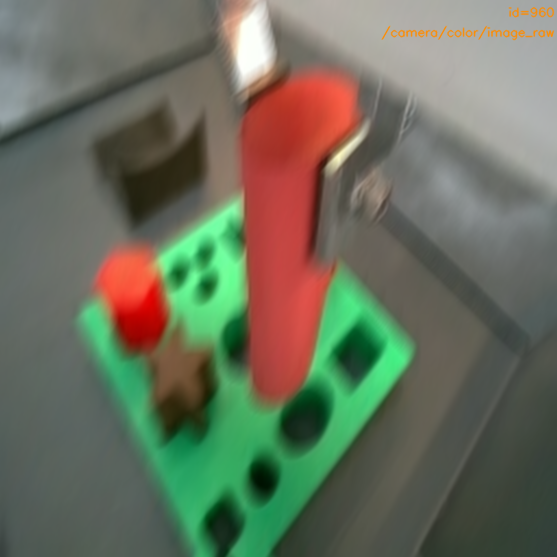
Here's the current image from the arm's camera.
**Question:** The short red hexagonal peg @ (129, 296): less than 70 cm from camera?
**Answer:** Yes.

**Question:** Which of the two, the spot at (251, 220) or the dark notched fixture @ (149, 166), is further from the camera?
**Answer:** The dark notched fixture @ (149, 166), it's more distant.

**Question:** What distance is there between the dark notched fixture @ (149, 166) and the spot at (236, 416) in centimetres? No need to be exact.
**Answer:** They're about 25 cm apart.

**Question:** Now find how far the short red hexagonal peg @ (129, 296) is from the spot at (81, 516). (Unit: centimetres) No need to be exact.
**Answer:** Best guess: 15 cm.

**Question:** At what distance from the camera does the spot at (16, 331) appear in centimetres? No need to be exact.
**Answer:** About 36 cm.

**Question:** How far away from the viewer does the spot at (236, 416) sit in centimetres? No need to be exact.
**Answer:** The depth is 29 cm.

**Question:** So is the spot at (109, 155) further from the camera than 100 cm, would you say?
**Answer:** No.

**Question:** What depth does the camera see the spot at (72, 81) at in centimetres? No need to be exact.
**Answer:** Its depth is about 53 cm.

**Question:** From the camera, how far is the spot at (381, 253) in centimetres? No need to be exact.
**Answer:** Close to 45 cm.

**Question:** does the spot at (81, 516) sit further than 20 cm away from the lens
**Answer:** Yes.

